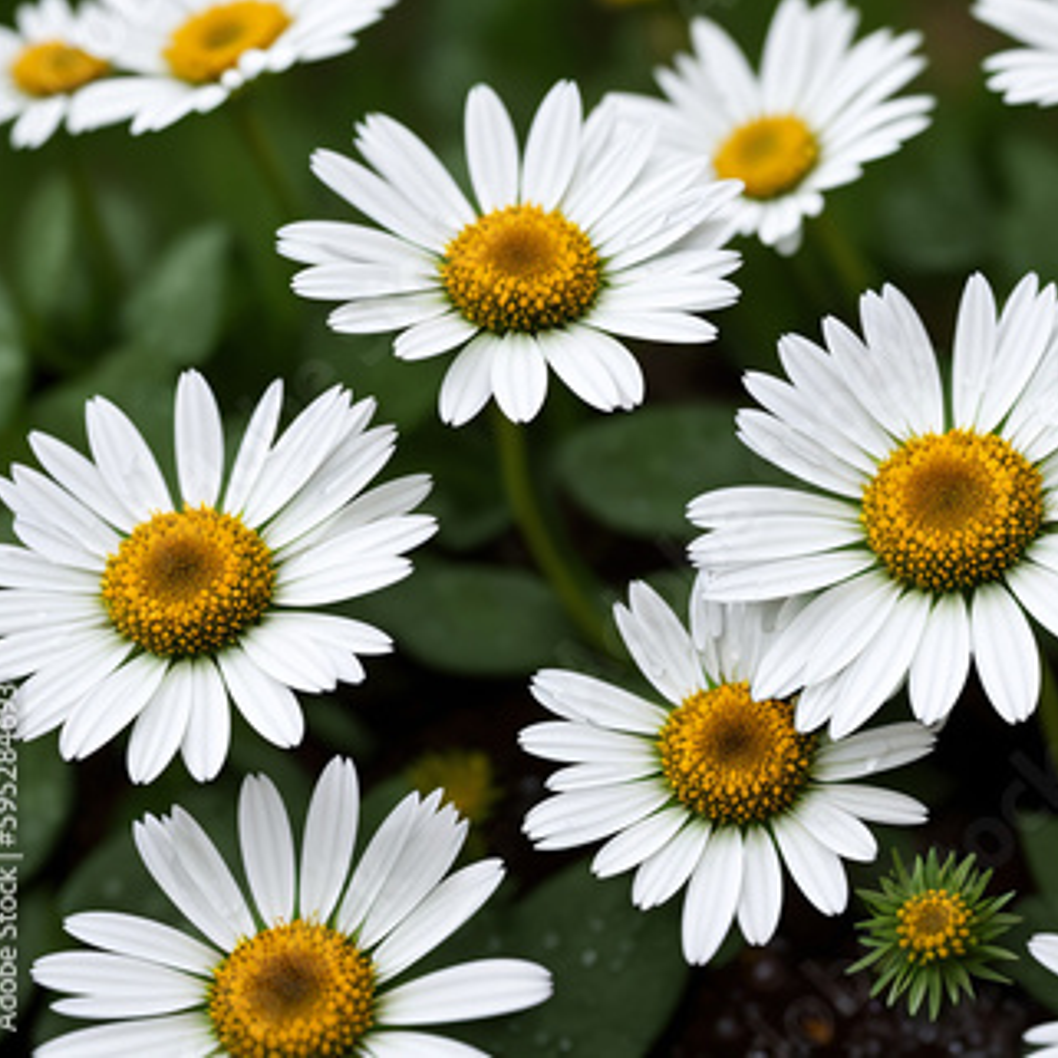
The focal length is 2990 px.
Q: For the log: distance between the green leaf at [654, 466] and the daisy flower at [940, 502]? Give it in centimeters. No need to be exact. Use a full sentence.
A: The real-world distance between the green leaf at [654, 466] and the daisy flower at [940, 502] is approximately 5 cm.
